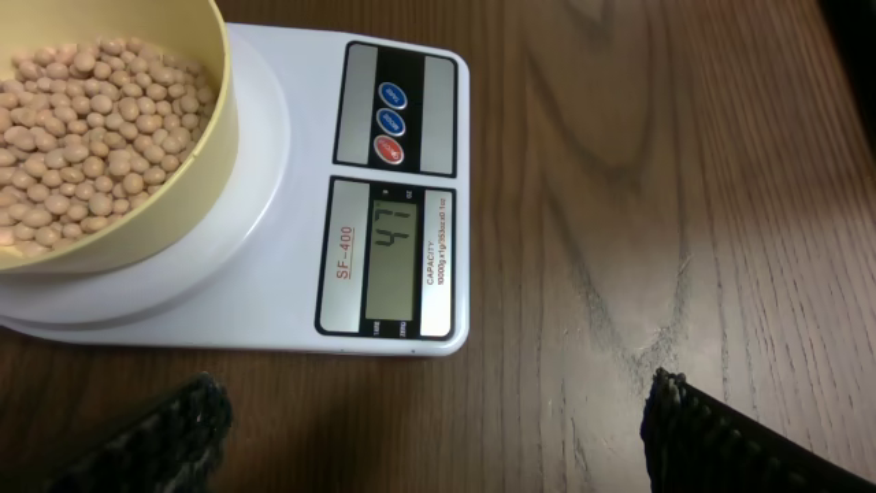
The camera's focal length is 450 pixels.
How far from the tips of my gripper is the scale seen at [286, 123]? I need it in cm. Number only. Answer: 13.9
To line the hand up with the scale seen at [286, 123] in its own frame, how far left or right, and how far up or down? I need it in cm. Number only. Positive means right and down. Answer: [-6.4, -3.7]
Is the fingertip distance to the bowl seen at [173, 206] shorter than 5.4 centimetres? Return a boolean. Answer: false
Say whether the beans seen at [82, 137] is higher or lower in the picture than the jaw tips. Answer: higher
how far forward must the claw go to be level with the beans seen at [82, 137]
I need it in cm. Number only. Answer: 8.9
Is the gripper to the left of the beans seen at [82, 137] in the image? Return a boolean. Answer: false
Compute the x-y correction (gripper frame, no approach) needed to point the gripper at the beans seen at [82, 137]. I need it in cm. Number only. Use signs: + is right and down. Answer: [-12.9, -3.8]
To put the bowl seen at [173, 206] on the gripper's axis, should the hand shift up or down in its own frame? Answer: up
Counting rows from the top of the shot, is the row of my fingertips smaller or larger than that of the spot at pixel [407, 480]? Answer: smaller
